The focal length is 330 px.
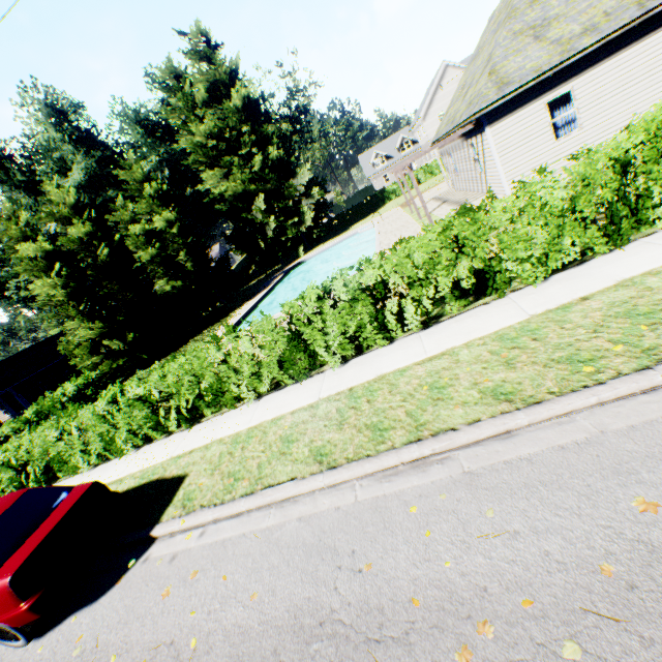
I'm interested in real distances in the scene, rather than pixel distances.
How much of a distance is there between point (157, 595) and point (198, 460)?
8.70ft

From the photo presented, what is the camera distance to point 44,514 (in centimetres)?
521

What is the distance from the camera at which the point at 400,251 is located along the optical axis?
6363 mm

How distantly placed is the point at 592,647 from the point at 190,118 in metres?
43.4

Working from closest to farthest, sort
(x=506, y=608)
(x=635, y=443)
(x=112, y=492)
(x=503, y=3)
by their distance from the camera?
1. (x=506, y=608)
2. (x=635, y=443)
3. (x=112, y=492)
4. (x=503, y=3)

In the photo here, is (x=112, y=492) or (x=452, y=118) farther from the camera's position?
(x=452, y=118)

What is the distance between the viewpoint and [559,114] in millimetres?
12828

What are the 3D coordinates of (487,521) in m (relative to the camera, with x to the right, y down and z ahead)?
(1.46, 1.77, 3.08)

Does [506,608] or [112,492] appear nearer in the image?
[506,608]

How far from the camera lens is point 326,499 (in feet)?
14.2

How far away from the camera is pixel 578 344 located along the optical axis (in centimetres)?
428

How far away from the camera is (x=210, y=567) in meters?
4.30

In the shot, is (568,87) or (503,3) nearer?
(568,87)

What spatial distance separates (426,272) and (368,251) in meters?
24.2

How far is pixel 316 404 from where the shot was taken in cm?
638

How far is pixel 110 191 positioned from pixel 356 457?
139 feet

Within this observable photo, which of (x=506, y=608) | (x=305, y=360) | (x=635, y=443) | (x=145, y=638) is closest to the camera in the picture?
(x=506, y=608)

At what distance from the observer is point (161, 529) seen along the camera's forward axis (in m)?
5.38

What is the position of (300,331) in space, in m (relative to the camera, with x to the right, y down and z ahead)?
(-0.70, 0.01, 7.64)

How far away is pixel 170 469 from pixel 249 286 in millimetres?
35012

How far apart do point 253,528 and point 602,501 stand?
13.0 ft

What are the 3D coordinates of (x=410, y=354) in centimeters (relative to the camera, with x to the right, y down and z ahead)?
(150, 44, 627)

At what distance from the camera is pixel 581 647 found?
2125 mm
